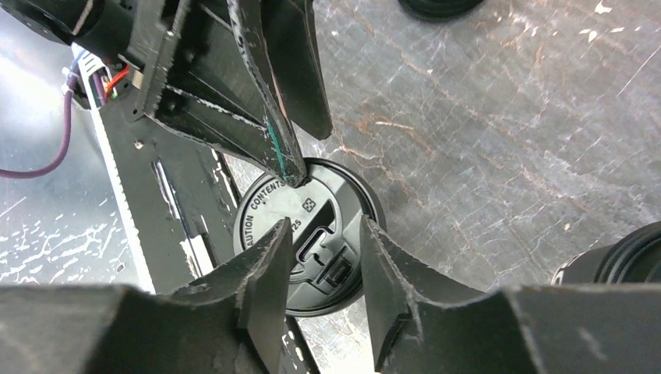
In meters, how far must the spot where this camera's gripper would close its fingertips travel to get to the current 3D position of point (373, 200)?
0.041

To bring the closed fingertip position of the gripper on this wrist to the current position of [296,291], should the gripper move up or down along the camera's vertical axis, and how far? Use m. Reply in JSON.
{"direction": "down", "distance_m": 0.036}

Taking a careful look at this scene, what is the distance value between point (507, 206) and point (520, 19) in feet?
0.545

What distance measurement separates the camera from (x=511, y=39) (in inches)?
11.42

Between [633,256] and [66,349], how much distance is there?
0.195m

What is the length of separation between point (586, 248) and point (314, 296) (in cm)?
21.0

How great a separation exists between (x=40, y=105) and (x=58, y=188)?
12.8cm

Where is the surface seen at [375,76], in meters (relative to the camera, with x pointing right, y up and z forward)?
(0.044, 0.105, 0.318)

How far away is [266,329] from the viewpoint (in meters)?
0.084

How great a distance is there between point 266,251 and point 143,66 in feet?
0.375

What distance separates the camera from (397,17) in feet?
1.065

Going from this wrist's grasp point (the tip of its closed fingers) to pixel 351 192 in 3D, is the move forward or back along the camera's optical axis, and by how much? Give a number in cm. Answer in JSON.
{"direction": "forward", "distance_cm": 2.6}

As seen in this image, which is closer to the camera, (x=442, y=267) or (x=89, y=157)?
(x=442, y=267)

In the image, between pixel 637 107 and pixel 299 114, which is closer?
pixel 299 114

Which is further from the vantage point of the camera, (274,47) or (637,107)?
(637,107)

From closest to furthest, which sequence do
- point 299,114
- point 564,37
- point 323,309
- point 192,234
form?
point 323,309, point 299,114, point 564,37, point 192,234

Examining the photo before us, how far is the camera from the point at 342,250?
17.1cm

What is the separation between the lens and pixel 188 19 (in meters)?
0.136

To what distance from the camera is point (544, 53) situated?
0.920 ft

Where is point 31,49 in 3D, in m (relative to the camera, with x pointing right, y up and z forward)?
(-0.416, 0.194, 0.468)

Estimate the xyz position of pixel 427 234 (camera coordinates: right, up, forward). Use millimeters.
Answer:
(81, -39, 277)

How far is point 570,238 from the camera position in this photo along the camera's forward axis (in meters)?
0.249

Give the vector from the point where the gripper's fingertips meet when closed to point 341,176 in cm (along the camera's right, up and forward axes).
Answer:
(0.9, 2.3, 3.1)

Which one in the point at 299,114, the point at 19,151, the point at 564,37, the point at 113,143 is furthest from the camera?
the point at 19,151

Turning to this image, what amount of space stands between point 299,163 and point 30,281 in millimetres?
398

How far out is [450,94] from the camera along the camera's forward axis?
0.968 feet

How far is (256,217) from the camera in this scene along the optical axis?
0.626ft
